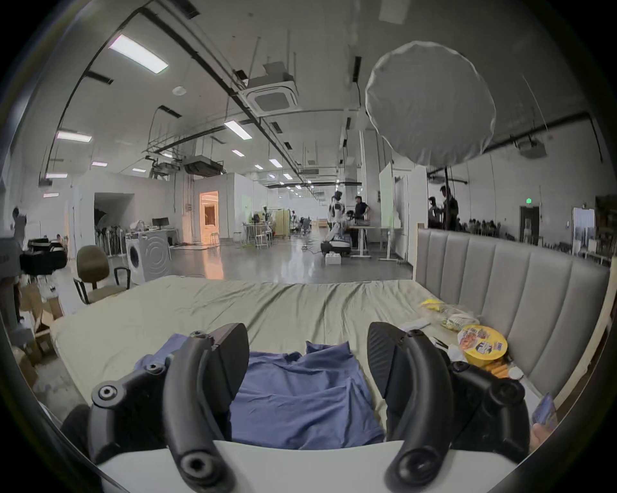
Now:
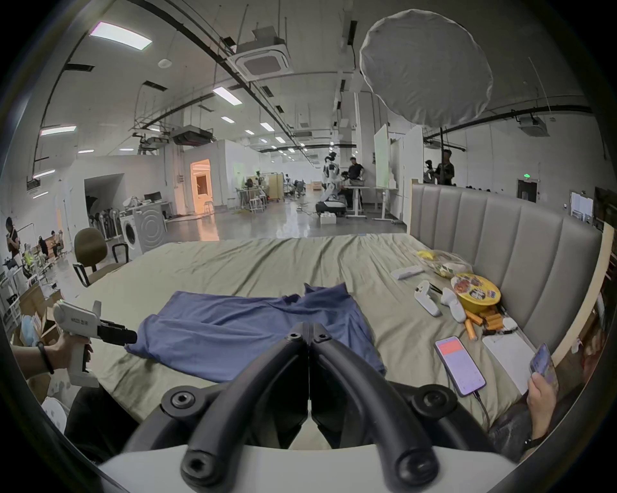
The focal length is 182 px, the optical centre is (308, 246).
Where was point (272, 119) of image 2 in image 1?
[280, 156]
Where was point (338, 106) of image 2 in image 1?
[344, 144]
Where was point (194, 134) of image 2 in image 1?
[205, 165]
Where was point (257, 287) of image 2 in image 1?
[258, 338]
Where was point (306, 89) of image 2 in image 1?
[314, 127]
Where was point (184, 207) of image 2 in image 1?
[190, 236]
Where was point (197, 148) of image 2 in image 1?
[207, 179]
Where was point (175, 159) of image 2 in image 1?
[185, 187]
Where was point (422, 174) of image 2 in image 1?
[426, 211]
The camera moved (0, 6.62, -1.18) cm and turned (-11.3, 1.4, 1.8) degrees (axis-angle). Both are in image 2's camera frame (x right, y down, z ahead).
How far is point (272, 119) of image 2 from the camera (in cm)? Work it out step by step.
In image 1: (280, 156)
Lens distortion: too large to triangulate
Estimated depth ≈ 629.1 cm
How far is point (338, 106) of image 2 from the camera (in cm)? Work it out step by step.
In image 1: (344, 144)
Lens distortion: too large to triangulate
Estimated depth ≈ 587.3 cm
